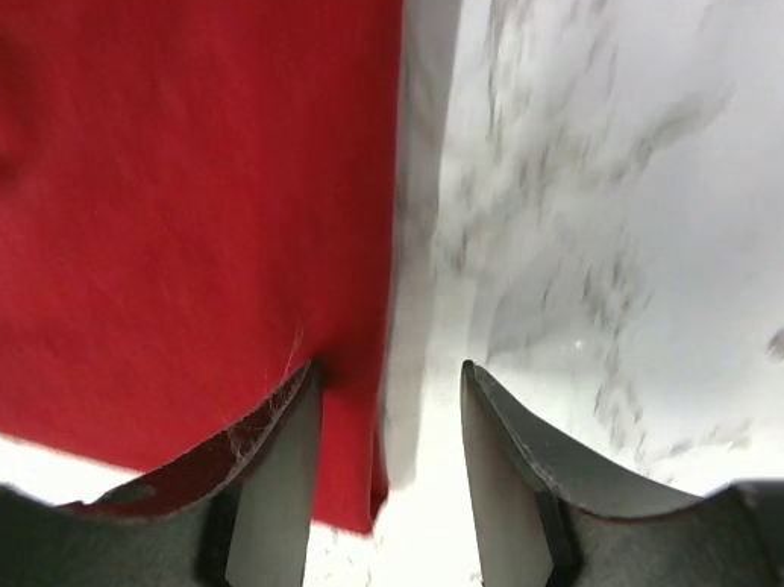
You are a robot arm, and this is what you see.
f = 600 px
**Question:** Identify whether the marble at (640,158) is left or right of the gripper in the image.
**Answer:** Right.

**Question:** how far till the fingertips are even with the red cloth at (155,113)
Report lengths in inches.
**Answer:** 1.7 inches.

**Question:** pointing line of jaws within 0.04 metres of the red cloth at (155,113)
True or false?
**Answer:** False.

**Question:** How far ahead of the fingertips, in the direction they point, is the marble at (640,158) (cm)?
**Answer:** 1.9 centimetres.

